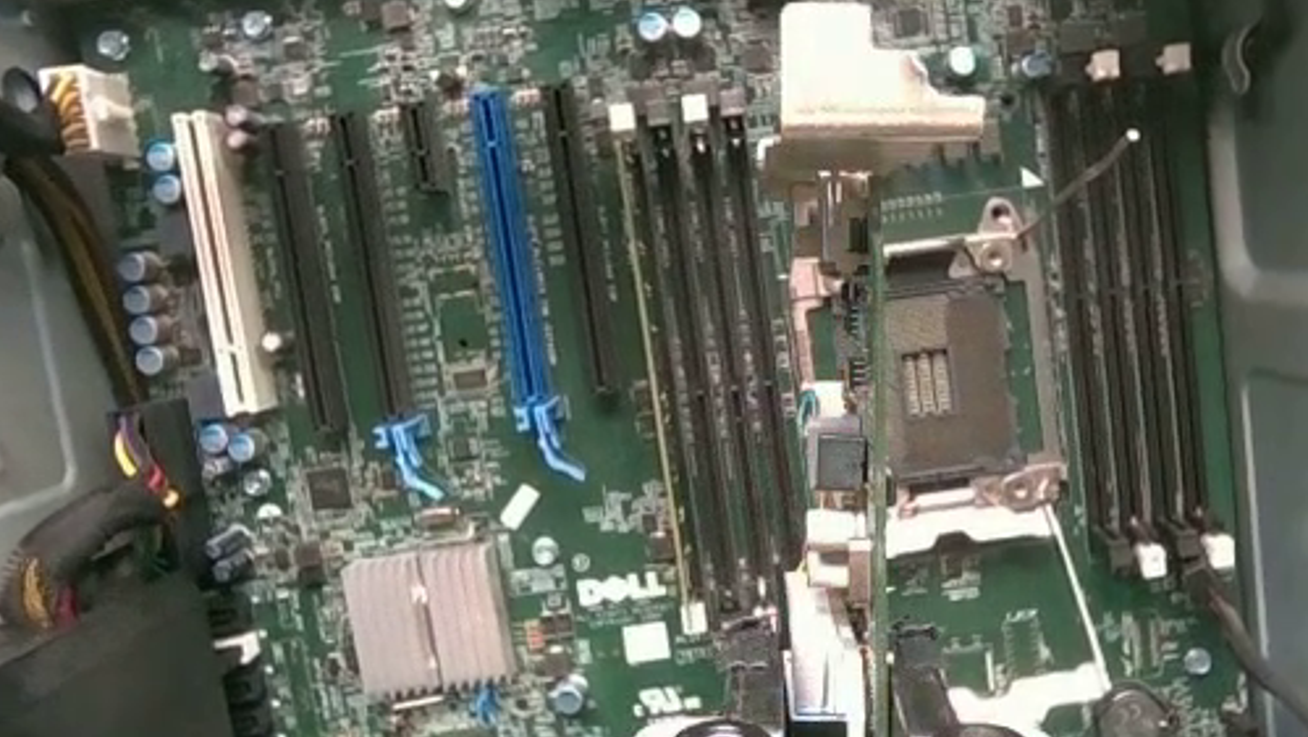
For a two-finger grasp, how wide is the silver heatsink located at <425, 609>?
It's about 1.7 in across.

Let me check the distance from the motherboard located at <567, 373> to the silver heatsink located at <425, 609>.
Best guess: 3.2 in.

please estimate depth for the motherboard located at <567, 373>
It's about 12.1 in away.

